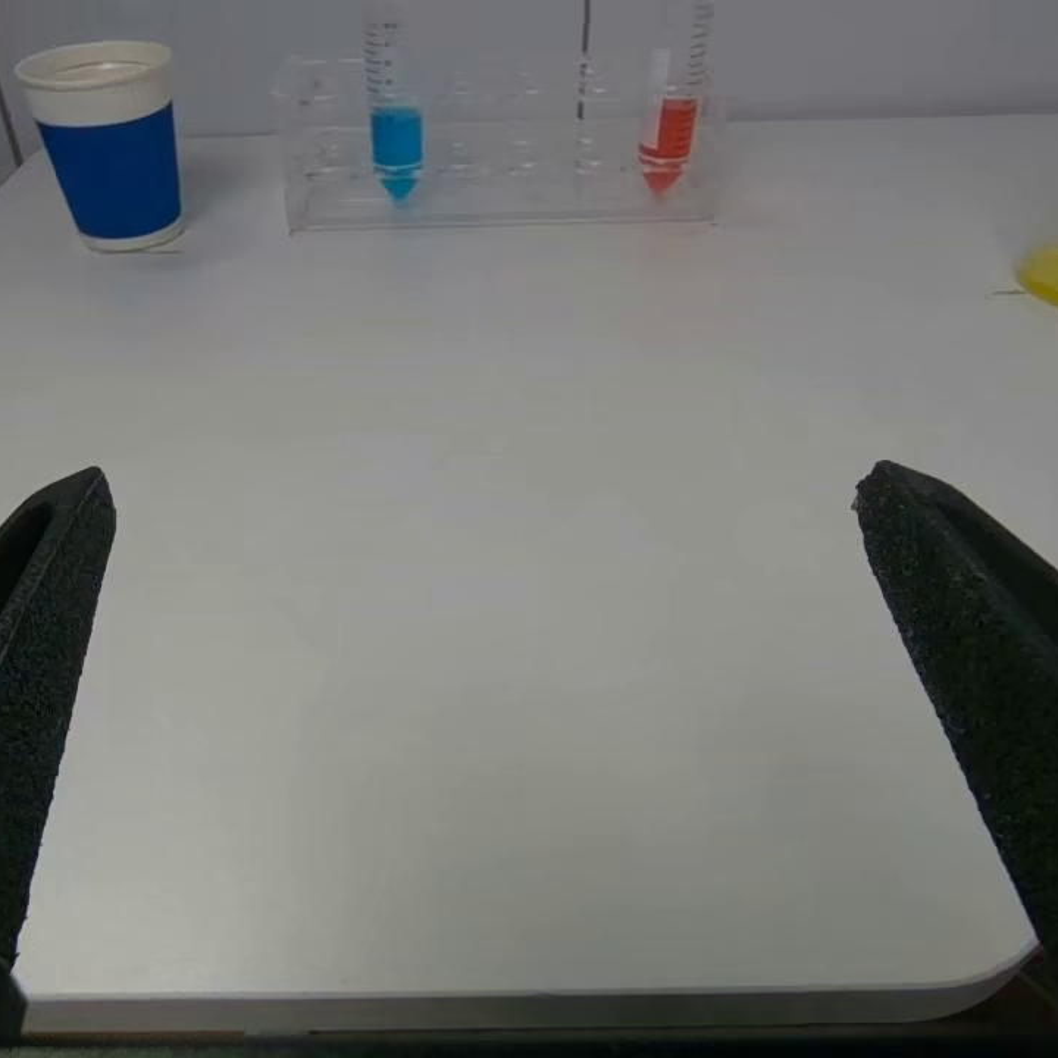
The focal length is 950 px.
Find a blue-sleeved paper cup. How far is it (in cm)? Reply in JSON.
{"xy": [96, 83], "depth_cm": 45.4}
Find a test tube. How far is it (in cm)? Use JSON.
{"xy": [390, 122], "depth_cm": 51.7}
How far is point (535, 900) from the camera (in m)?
0.227
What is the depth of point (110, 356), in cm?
43.4
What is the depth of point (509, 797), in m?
0.249
